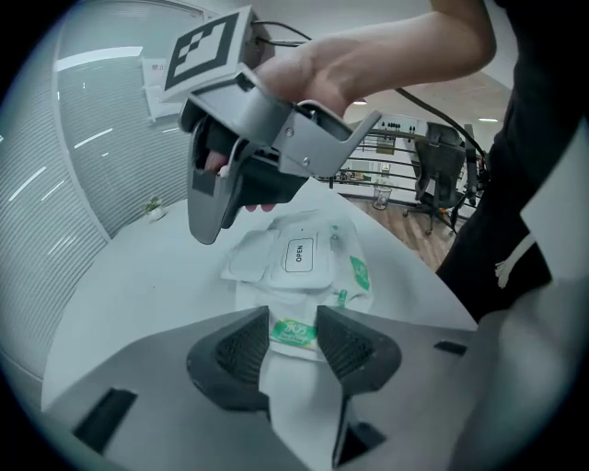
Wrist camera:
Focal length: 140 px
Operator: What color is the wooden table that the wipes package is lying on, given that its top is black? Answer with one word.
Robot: White
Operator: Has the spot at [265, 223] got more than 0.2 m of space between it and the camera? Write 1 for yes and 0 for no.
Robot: 1
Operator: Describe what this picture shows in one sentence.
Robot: A fisheye view over a white table shows a package of wipes between a gripper's dark jaws in front and another handheld gripper, with a black-and-white marker on it, held by a person in an office.
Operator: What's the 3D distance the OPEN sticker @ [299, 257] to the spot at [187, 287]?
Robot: 0.175 m
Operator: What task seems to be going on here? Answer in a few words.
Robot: Handling a pack of wipes with grippers
